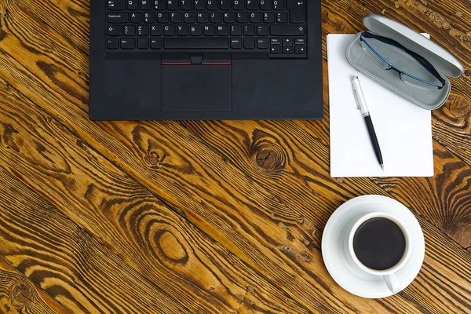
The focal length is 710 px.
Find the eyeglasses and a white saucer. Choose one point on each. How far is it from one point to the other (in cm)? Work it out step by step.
Eyeglasses: pixel (406, 77), depth ≈ 101.6 cm
White saucer: pixel (352, 271), depth ≈ 98.1 cm
Gap in the image plane ≈ 28.5 cm
Depth gap = 101.6 − 98.1 = 3.5 cm
Straight-line distance = √(gap in the image plane² + depth gap²) = √(28.5² + 3.5²) = 28.7 cm
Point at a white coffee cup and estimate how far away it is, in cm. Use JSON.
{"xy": [388, 272], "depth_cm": 92.7}
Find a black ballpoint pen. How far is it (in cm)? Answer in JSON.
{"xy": [366, 118], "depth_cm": 101.1}
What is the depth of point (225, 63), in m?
1.007
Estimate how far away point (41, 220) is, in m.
1.020
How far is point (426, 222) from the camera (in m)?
1.018
